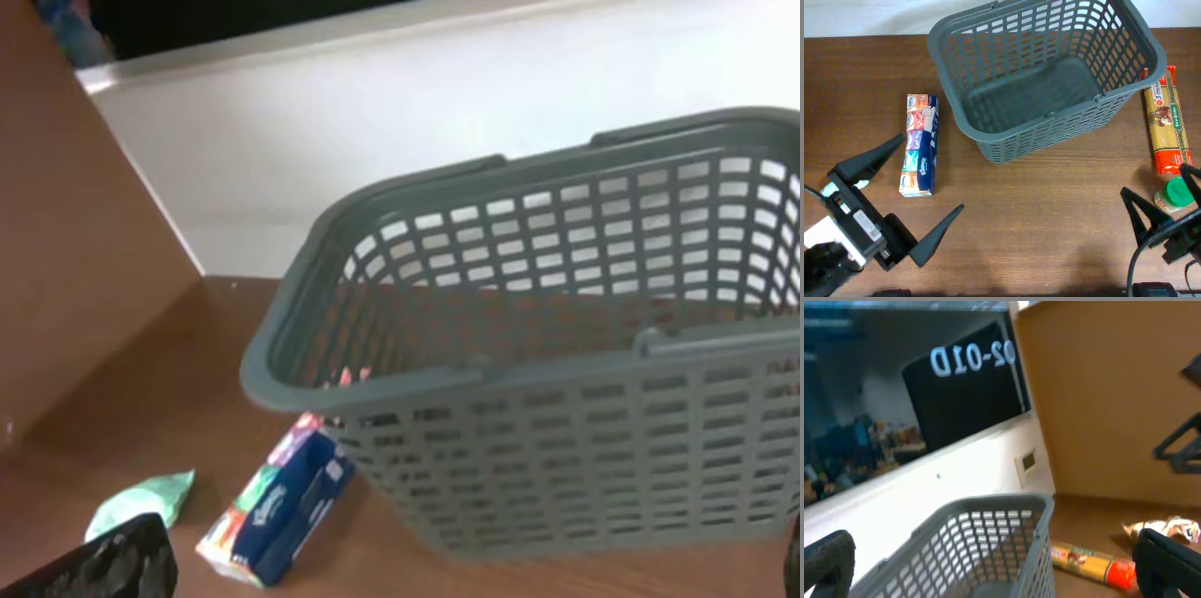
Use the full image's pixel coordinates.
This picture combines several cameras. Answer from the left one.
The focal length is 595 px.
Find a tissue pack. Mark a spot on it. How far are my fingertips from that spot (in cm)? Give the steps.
Where the fingertips would meet: pixel (482, 544), depth ~ 9.5 cm
Tissue pack: pixel (279, 511), depth ~ 58.8 cm
Ahead = object depth - fingertip depth = 58.8 - 9.5 = 49.3 cm
Right of the fingertips ~ -20.5 cm
Down from the fingertips ~ 14.9 cm
Total distance = sqrt(ahead**2 + right**2 + down**2) = sqrt(49.3**2 + (-20.5)**2 + 14.9**2) = 55.4 cm
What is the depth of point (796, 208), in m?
0.486
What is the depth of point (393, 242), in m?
0.589
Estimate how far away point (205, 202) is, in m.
1.030
